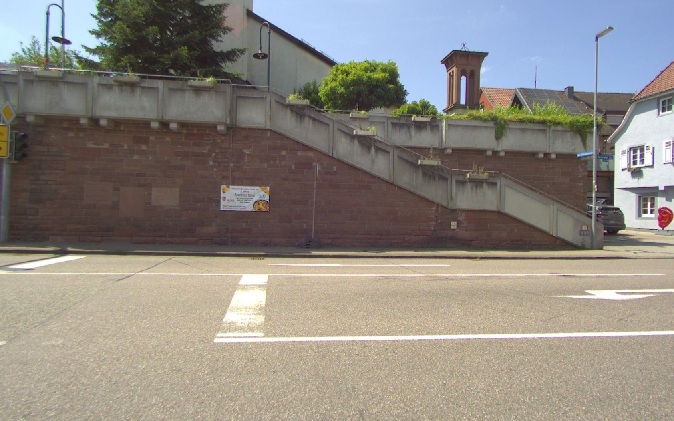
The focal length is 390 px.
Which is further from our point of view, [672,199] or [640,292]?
[672,199]

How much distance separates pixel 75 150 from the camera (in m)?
13.0

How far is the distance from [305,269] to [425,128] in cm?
1103

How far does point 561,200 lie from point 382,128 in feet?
25.3

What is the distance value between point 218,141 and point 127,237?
441cm

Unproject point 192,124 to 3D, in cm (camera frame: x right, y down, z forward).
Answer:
(-508, -291, 1360)

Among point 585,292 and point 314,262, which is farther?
point 314,262

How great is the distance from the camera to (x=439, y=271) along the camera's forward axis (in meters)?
8.90

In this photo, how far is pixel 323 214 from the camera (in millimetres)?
14381

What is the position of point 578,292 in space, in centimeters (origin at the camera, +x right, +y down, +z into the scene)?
(416, 135, 693)

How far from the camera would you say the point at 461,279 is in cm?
783

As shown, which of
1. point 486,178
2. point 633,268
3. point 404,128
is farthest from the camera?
point 404,128

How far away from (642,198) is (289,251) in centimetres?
2524

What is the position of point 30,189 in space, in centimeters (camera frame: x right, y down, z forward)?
(-1021, -67, 1278)

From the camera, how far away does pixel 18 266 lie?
806cm

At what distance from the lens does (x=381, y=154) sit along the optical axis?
1460cm

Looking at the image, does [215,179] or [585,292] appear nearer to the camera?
[585,292]

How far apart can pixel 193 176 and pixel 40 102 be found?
16.8 feet

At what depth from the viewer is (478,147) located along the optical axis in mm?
18003

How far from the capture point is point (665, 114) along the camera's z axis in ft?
73.5

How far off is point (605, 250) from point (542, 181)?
15.6ft

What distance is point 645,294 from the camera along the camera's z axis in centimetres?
690

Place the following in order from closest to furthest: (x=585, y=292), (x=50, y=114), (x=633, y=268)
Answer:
(x=585, y=292) < (x=633, y=268) < (x=50, y=114)
